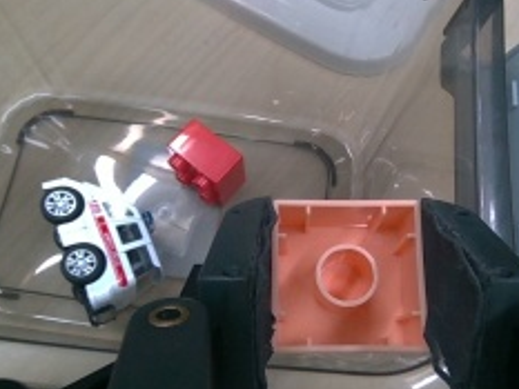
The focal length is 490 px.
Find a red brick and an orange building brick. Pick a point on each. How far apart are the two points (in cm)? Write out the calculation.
Red brick: at (206, 158), depth ≈ 22.9 cm
Orange building brick: at (348, 278), depth ≈ 11.1 cm
Difference in the image plane ≈ 7.0 cm
Depth difference = 22.9 − 11.1 = 11.8 cm
Straight-line distance = √(difference in the image plane² + depth difference²) = √(7.0² + 11.8²) = 13.7 cm
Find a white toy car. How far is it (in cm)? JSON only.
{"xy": [99, 236], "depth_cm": 20.2}
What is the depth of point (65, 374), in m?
0.099
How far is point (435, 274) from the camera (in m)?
0.094
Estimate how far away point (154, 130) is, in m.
0.268
